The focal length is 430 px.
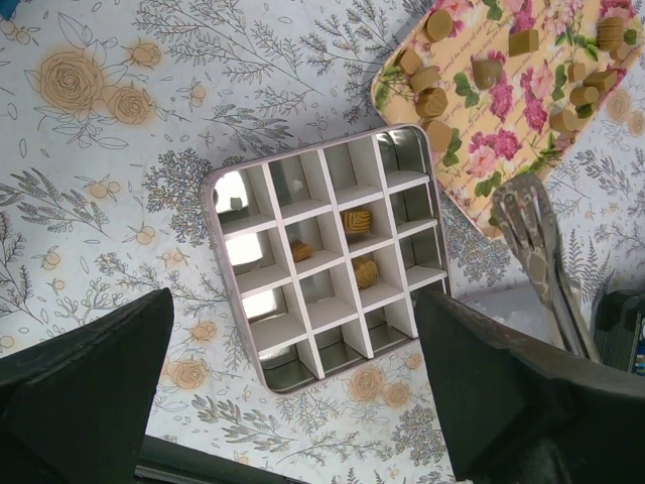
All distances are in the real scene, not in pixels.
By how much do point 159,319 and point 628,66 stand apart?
553mm

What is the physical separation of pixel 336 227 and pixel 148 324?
22.5cm

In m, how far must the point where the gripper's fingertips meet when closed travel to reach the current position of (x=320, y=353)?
0.24

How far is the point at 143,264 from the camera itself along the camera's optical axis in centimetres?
33.4

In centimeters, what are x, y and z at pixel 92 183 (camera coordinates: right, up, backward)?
(-17.1, 4.4, -31.1)

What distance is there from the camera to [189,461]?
37.8 cm

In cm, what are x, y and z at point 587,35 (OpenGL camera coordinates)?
(28.0, 21.8, -47.1)

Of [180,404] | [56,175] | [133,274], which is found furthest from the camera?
[180,404]

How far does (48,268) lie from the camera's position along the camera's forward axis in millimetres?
308

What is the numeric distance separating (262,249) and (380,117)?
160 millimetres

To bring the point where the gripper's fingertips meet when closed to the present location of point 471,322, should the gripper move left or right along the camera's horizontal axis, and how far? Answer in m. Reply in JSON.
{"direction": "right", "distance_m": 0.047}

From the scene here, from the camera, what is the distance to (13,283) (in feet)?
0.99

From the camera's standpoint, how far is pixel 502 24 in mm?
427

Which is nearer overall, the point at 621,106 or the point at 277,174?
the point at 277,174

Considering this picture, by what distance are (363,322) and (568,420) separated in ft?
0.96

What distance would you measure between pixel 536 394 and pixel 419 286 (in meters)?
0.30

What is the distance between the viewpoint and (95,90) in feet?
0.99

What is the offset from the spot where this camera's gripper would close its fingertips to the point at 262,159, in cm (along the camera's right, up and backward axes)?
(-3.4, 8.0, -16.5)

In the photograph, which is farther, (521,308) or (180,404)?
(521,308)

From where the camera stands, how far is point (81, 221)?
0.31 m

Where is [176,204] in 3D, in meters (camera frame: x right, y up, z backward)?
(-0.115, 0.030, -0.337)

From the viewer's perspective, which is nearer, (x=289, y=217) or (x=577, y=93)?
(x=289, y=217)

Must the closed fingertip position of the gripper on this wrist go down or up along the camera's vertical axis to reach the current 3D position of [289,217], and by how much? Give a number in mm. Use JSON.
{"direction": "up", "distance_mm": 39}

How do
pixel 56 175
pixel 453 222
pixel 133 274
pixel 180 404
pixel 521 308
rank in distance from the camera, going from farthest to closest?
1. pixel 521 308
2. pixel 453 222
3. pixel 180 404
4. pixel 133 274
5. pixel 56 175

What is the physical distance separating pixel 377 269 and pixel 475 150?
0.16 meters

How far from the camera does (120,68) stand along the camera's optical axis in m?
0.31

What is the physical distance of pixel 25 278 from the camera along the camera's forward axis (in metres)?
0.30
